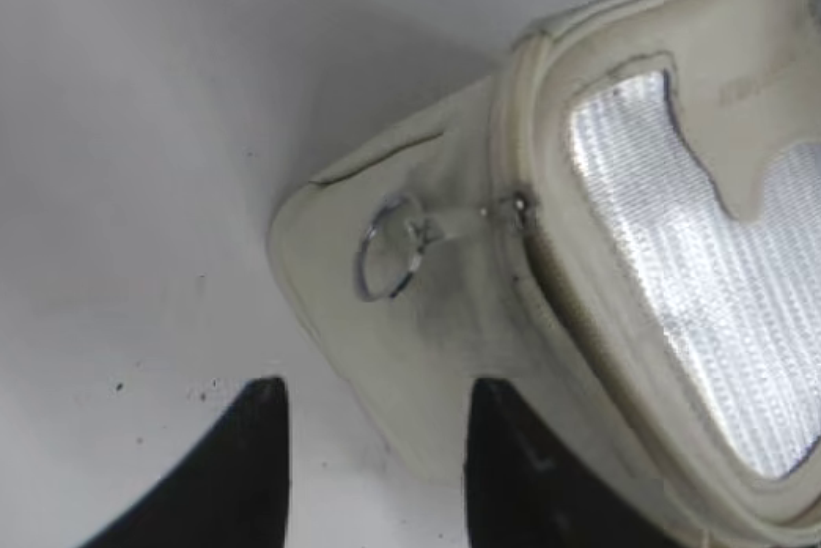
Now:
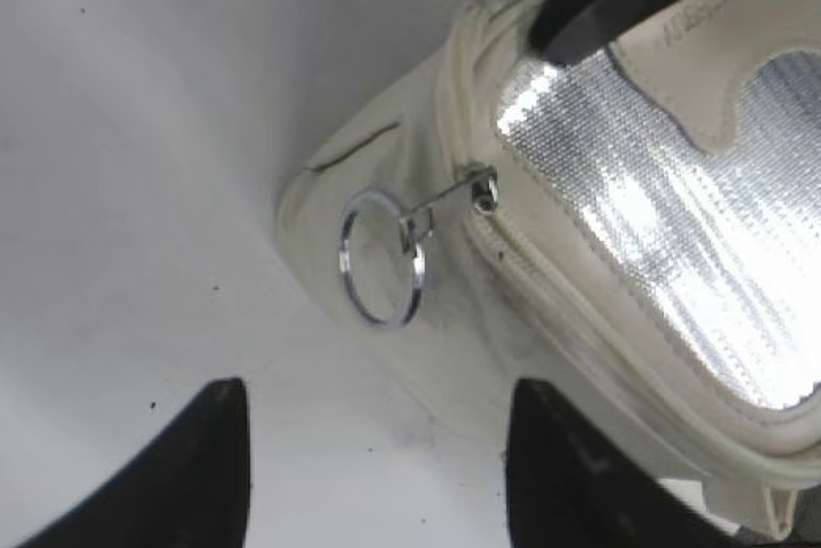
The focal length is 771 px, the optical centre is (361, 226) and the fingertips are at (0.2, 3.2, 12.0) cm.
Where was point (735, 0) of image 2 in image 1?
[779, 81]
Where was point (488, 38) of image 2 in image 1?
[555, 60]
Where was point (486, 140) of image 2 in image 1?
[540, 158]
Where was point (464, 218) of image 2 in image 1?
[496, 235]
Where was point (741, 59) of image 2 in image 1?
[774, 138]
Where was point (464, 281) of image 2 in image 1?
[470, 300]
